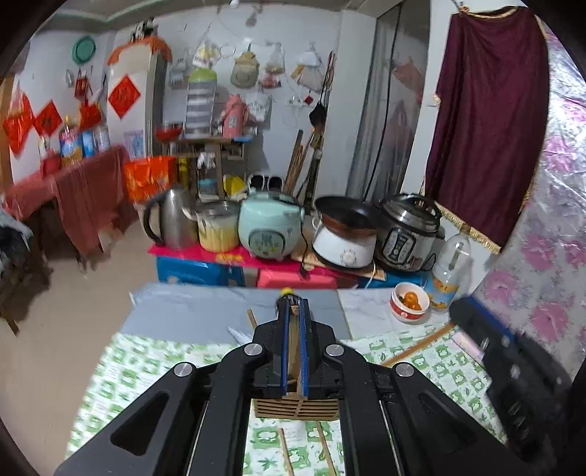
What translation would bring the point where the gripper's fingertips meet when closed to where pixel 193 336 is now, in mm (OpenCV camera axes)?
(-231, 164, 323)

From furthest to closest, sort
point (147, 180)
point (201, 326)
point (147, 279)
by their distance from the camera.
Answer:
point (147, 180) > point (147, 279) > point (201, 326)

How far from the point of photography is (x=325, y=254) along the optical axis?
740mm

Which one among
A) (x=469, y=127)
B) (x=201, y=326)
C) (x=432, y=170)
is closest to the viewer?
(x=201, y=326)

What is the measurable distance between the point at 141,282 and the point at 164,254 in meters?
0.697

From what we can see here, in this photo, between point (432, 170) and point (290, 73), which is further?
point (290, 73)

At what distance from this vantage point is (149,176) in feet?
4.547

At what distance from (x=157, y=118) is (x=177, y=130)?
506 mm

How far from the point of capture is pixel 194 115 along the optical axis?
1.440 m

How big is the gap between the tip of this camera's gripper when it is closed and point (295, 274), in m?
0.616

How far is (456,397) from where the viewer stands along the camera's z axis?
328mm

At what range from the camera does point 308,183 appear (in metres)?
2.067

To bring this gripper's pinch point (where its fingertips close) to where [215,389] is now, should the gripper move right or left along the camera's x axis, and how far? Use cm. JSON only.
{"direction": "left", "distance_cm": 2.4}

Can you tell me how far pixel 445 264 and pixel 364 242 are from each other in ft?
0.900

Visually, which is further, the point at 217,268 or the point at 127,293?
the point at 127,293

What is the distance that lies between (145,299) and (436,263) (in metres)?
0.871

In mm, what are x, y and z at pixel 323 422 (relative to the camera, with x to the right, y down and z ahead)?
(53, 307, 312)

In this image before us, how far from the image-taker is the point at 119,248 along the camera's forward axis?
1409 millimetres

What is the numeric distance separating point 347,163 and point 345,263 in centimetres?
151.4

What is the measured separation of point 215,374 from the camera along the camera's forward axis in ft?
0.211

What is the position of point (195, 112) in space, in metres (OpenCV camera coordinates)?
(-0.787, -1.086, 1.427)

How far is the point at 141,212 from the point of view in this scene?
1.444 m

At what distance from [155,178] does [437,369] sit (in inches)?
74.54

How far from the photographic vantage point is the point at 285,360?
0.243 feet

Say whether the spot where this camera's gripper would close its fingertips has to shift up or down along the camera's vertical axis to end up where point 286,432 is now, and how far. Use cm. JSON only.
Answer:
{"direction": "down", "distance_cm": 27.5}

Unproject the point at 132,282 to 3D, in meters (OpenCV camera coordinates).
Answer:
(-1.026, 0.208, 1.155)

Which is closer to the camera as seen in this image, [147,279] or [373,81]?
[147,279]
